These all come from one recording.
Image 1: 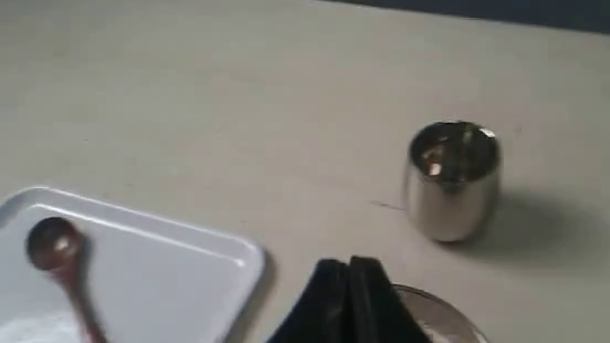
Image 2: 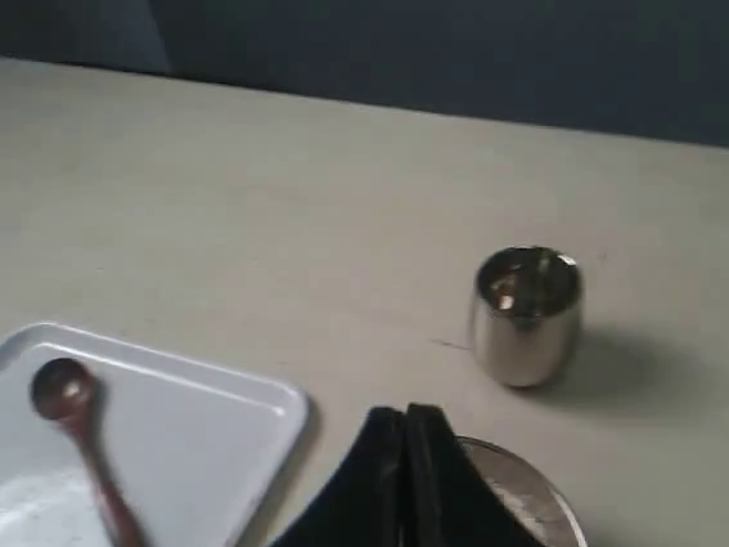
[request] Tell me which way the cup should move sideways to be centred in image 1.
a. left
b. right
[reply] a
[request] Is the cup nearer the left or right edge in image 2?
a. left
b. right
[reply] b
